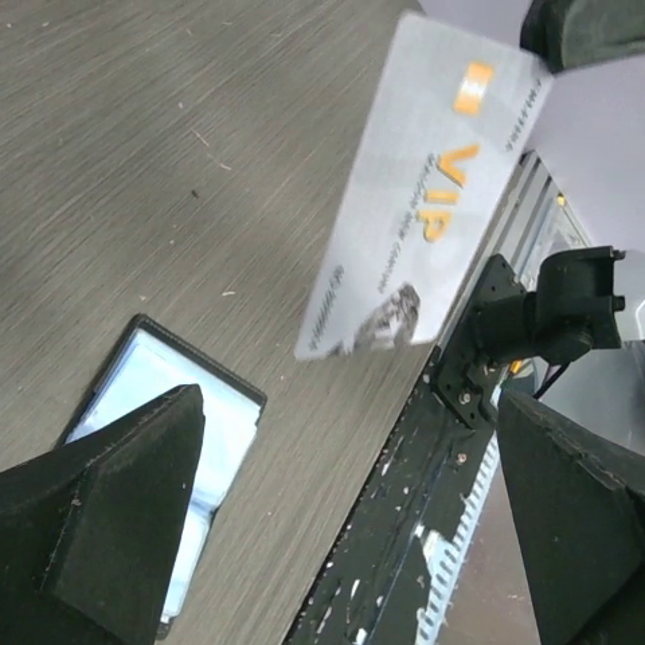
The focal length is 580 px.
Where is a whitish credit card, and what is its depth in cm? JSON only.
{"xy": [462, 90], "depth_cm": 12.9}
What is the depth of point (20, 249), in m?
0.319
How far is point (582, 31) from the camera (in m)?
0.135
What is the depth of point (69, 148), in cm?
34.9
